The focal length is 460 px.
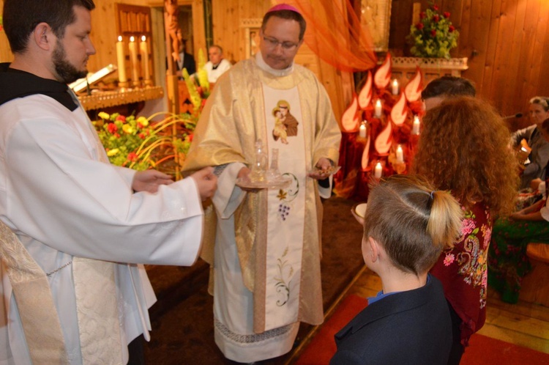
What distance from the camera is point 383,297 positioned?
1191 millimetres

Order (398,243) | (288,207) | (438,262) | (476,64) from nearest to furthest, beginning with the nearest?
1. (398,243)
2. (438,262)
3. (288,207)
4. (476,64)

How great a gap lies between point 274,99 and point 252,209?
603mm

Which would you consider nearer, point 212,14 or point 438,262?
point 438,262

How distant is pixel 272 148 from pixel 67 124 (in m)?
1.25

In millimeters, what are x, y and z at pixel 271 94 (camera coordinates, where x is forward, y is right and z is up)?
(2465, -14, 468)

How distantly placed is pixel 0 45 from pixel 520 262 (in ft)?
13.8

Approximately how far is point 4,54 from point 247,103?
229cm

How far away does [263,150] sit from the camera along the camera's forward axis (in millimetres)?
2365

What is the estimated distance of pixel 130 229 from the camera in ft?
4.46

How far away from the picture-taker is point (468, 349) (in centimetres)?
290

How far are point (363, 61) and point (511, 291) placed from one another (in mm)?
2691

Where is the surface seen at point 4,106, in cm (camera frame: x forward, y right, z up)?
(132, -77, 22)

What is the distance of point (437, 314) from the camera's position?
119cm

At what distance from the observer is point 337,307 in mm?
3322

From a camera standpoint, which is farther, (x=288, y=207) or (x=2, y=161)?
(x=288, y=207)

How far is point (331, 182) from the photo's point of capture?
279 cm

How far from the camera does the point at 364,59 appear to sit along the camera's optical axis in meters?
4.96

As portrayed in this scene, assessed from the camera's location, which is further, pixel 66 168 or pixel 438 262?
pixel 438 262

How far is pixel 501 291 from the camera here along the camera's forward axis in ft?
11.8

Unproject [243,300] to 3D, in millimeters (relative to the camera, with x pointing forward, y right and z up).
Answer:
(2492, -168, -640)

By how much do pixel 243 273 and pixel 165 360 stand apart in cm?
74

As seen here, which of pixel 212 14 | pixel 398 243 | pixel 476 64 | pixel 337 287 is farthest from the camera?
pixel 212 14
